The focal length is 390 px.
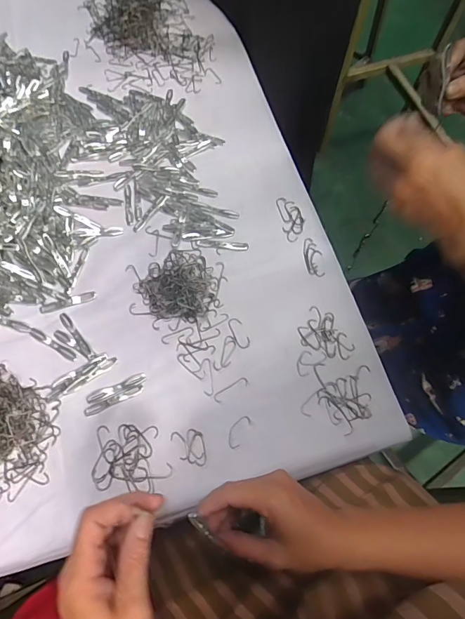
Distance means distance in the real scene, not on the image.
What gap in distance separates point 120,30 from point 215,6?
184mm

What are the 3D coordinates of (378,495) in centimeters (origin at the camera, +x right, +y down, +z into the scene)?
(17.4, 22.1, 46.6)

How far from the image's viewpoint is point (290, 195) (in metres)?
0.56

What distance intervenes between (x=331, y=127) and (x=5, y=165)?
47.70 inches

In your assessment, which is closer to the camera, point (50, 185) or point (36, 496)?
point (36, 496)

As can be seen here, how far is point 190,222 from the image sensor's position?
1.786ft

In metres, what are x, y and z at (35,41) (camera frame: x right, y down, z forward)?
(-0.345, -0.469, 0.685)

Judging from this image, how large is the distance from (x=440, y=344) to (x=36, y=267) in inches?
21.92

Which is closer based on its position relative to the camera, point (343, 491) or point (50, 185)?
point (343, 491)

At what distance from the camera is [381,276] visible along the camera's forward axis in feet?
2.63

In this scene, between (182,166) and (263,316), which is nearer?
(263,316)

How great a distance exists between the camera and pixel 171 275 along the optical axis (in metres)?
0.50

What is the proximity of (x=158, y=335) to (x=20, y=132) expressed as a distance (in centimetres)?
38.1

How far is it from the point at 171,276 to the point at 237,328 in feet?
0.35

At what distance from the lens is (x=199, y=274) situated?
51.1 cm

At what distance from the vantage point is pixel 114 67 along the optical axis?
667 mm

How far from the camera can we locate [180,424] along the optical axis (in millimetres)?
443

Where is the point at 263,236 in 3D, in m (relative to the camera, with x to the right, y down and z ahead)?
(0.042, -0.100, 0.538)

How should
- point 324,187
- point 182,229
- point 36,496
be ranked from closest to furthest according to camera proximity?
point 36,496 → point 182,229 → point 324,187

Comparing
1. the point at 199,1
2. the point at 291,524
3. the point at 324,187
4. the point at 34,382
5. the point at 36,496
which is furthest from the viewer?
the point at 324,187

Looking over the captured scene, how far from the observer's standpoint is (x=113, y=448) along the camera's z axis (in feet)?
1.42

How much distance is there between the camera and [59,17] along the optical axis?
713 mm

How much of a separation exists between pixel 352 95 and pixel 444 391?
1.52 metres
